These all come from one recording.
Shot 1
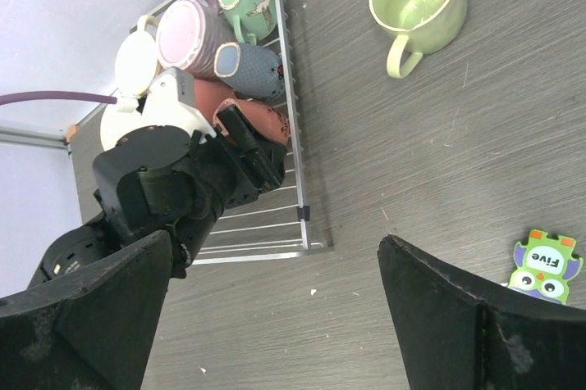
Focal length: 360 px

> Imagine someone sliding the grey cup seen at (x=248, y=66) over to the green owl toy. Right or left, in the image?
right
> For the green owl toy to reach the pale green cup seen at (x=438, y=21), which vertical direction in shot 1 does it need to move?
up
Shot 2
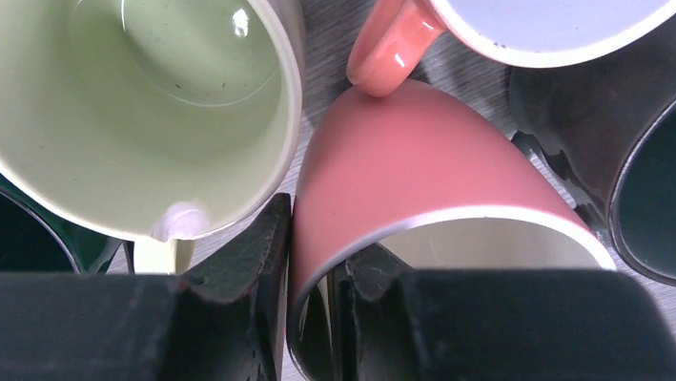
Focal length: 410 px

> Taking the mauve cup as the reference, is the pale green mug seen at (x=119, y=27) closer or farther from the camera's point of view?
farther
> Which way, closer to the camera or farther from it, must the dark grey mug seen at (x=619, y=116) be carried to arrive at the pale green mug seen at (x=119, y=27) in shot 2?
farther
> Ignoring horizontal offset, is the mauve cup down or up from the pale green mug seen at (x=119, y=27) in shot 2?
down
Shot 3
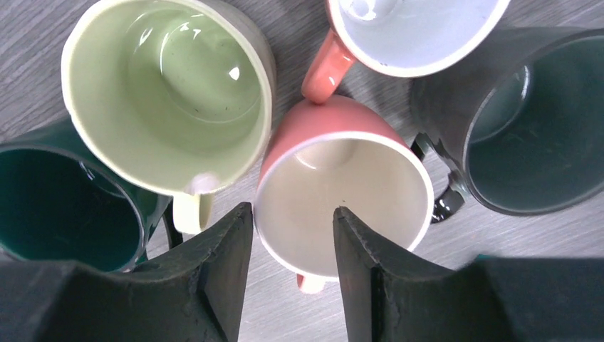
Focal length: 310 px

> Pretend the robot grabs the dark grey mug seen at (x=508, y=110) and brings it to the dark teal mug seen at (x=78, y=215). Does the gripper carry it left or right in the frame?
left
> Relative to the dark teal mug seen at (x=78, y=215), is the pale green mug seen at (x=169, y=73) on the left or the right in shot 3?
right
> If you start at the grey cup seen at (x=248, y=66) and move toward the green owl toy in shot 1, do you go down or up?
down
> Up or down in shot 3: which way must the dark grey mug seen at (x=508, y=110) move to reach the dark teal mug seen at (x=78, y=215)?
down
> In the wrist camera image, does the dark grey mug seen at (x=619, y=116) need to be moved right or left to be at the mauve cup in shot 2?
left
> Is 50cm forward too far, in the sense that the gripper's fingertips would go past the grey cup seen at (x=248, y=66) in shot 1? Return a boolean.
true
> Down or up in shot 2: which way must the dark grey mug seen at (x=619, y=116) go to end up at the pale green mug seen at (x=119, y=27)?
up
